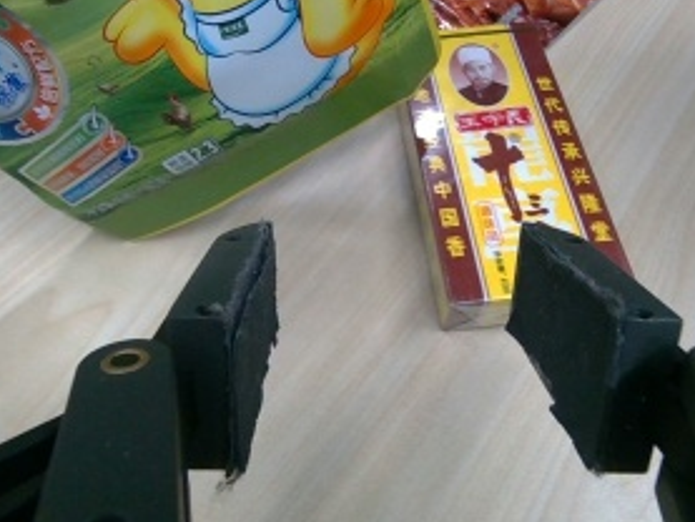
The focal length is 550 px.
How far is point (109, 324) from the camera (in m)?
0.191
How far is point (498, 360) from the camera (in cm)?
18.0
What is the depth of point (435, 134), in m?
0.197
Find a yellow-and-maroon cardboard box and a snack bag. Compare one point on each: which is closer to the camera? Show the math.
Yellow-and-maroon cardboard box: at (503, 171), depth ≈ 18.7 cm
Snack bag: at (144, 61), depth ≈ 15.0 cm
Depths: 15.0 < 18.7
Closer: snack bag
